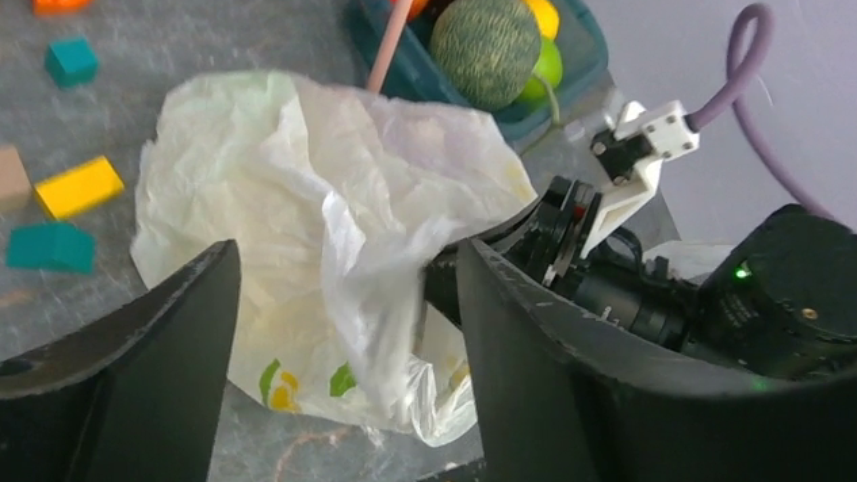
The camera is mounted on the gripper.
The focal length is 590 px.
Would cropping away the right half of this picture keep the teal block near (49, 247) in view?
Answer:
yes
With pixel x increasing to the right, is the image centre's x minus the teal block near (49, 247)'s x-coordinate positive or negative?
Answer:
positive
